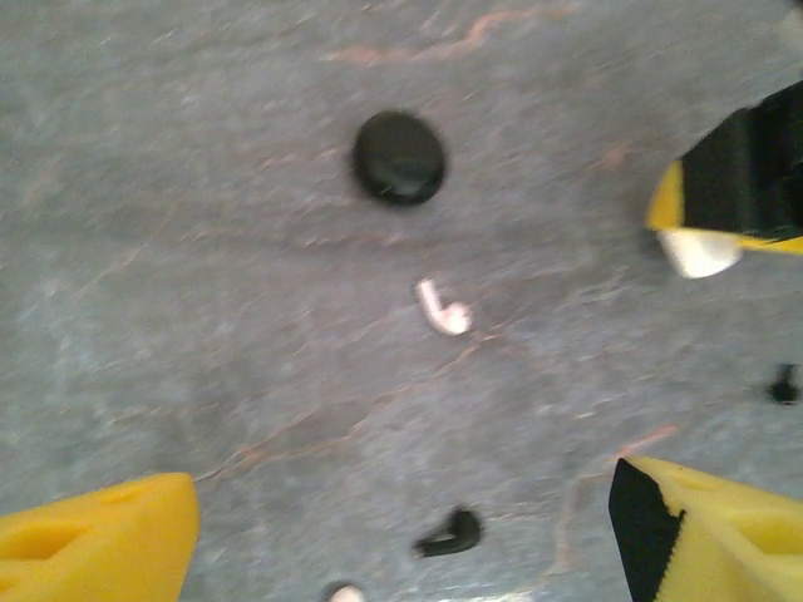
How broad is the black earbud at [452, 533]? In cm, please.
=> 1.5 centimetres.
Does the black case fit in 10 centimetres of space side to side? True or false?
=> True.
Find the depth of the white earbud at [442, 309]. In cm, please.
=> 25.4 centimetres.
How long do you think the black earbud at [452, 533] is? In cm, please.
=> 3.0 centimetres.
